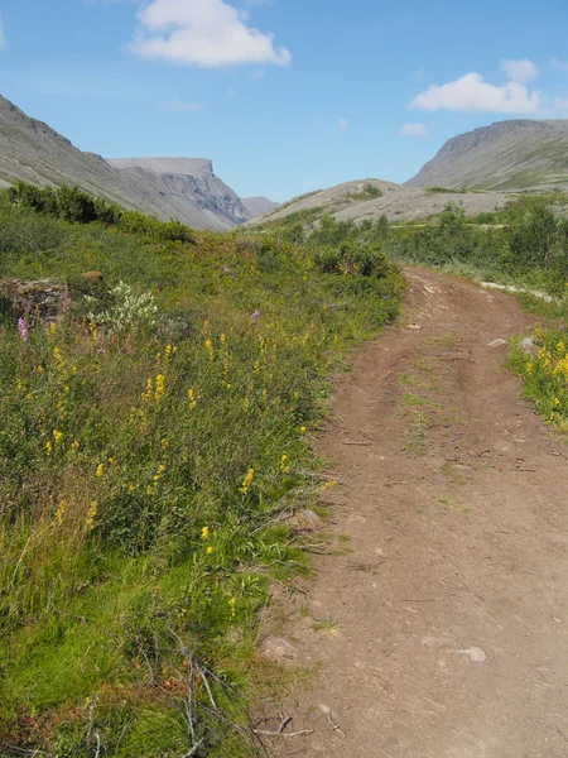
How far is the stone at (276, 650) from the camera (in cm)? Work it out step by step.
Edges: (260, 650), (296, 650)
True span ≈ 23.1 cm
Span in pixels = 296 − 260 = 36 px
Focal length ≈ 520 px
Depth = focal length × true span ÷ span in pixels = 520 × 23.1 ÷ 36 = 333.7 cm
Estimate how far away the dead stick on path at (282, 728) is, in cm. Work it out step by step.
Edges: (253, 728), (312, 730)
True span ≈ 30.9 cm
Span in pixels = √((312 − 253)² + (730 − 728)²) = 59 px
Depth = focal length × true span ÷ span in pixels = 520 × 30.9 ÷ 59 = 272.3 cm
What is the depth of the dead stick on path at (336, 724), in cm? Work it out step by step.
Edges: (328, 714), (345, 738)
True span ≈ 16.0 cm
Span in pixels = √((345 − 328)² + (738 − 714)²) = 29 px
Depth = focal length × true span ÷ span in pixels = 520 × 16.0 ÷ 29 = 286.9 cm
